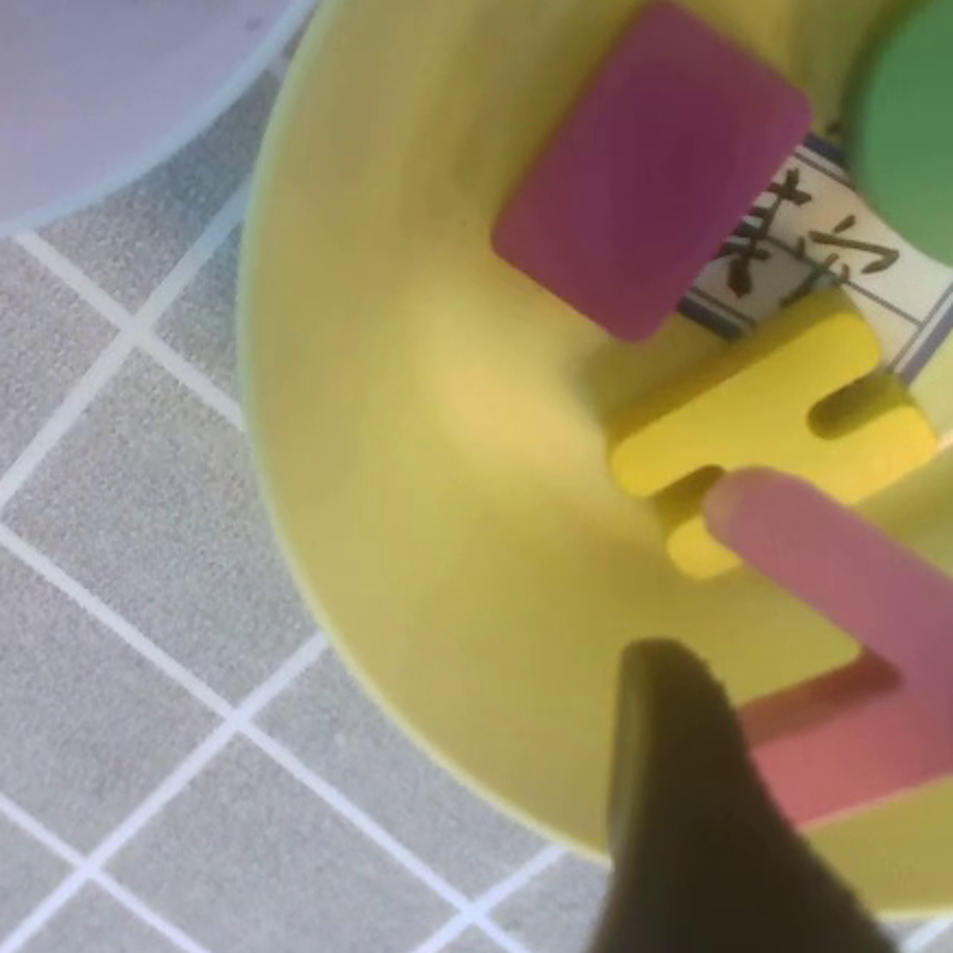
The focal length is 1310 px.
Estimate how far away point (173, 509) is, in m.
0.189
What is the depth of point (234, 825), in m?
0.208
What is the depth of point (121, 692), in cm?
20.2
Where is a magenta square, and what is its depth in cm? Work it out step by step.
Location: (653, 166)
Opposite edges: (562, 300), (738, 48)
Apparent size = sqrt((738 - 562)^2 + (300 - 48)^2) = 307 px
Actual size ≈ 3.3 cm
Distance = focal length * actual size / apparent size = 1310 * 3.3 / 307 = 14.1 cm
